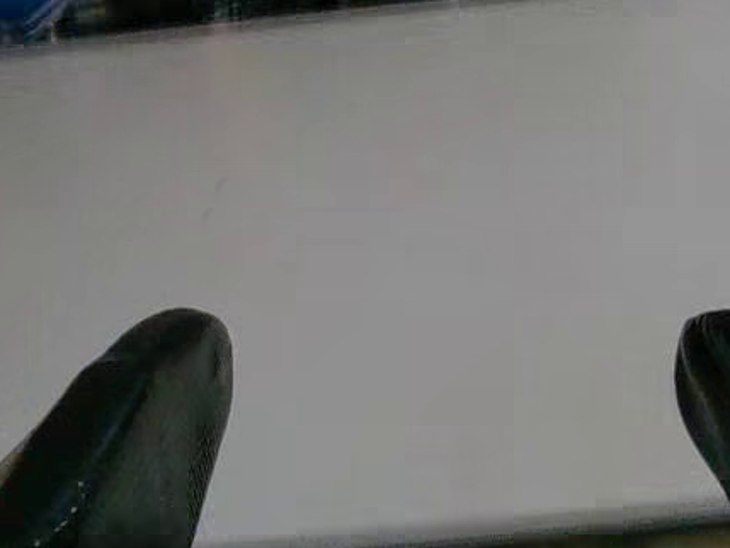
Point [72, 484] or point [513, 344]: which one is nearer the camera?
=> Point [72, 484]
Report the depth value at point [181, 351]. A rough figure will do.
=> 9 cm
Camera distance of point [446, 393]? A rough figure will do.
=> 23 cm
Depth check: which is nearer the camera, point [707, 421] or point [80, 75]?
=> Point [707, 421]
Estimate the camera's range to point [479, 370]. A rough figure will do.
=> 23 cm
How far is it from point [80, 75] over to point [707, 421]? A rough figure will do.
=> 78 cm
